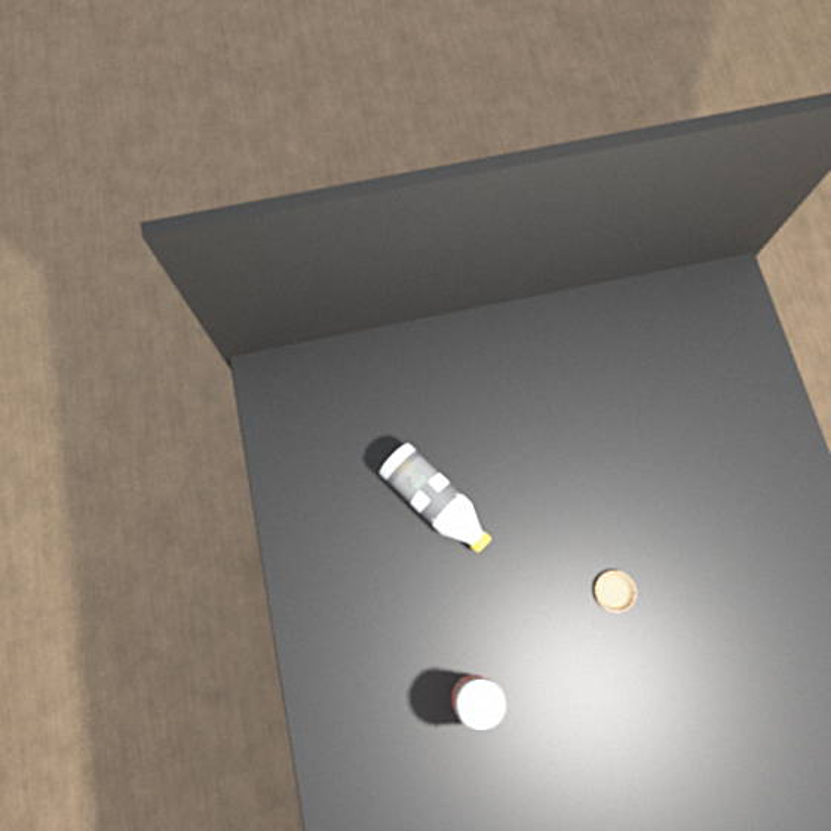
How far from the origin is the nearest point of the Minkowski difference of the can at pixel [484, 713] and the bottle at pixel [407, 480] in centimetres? 17
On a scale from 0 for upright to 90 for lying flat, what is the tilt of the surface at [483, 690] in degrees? 89
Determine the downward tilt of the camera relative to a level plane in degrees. 73
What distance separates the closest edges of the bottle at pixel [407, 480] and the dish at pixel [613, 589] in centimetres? 17
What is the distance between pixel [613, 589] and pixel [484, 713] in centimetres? 29
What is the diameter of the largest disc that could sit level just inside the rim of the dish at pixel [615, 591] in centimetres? 6
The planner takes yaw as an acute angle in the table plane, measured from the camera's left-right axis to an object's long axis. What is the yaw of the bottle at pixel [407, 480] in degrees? 45
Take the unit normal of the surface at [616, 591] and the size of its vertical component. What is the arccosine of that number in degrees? 0
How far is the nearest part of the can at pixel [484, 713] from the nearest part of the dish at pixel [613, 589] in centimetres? 20
